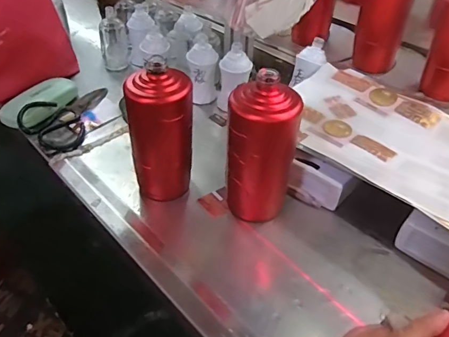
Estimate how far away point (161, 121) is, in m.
0.52
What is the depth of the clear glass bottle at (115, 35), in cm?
85.2
